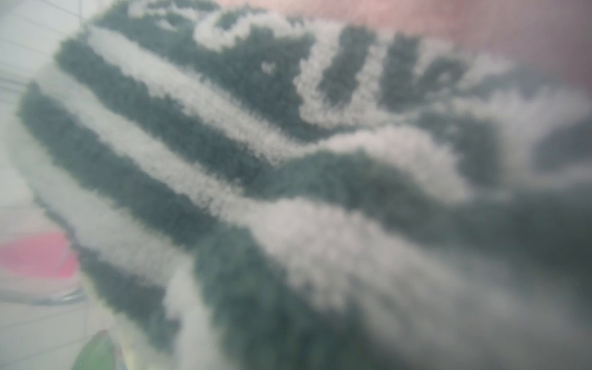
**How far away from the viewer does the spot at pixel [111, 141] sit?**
63 mm

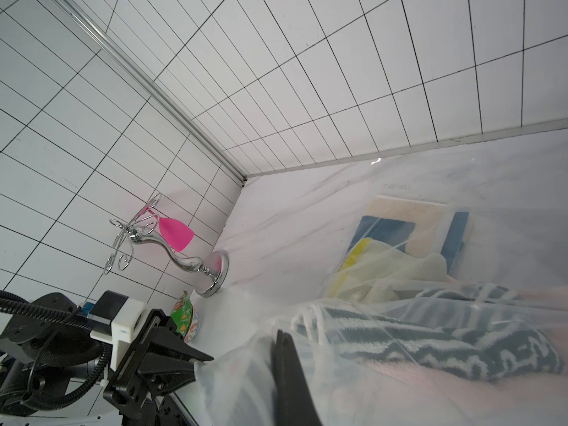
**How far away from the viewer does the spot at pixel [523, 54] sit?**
383 mm

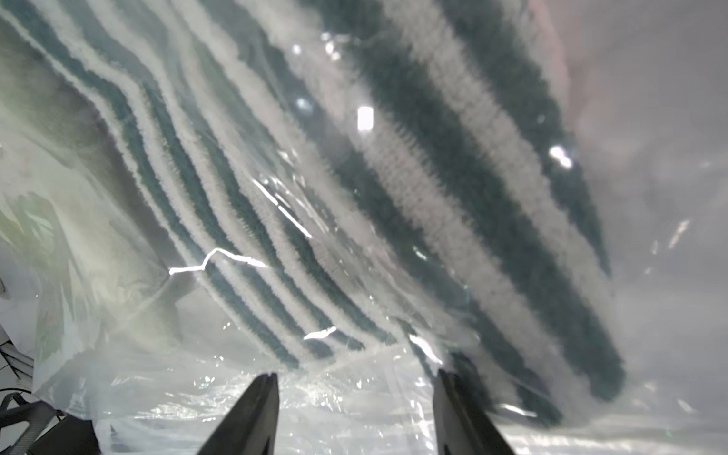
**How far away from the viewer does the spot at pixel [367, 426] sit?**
146 mm

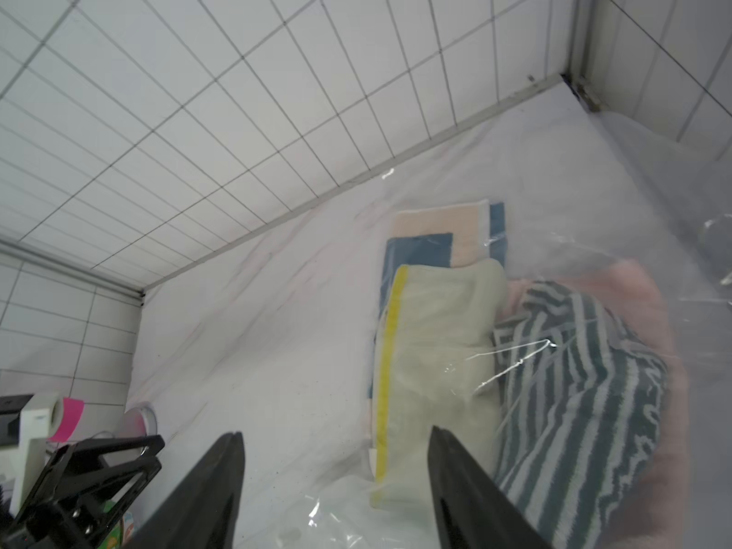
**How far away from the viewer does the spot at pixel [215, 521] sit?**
74 mm

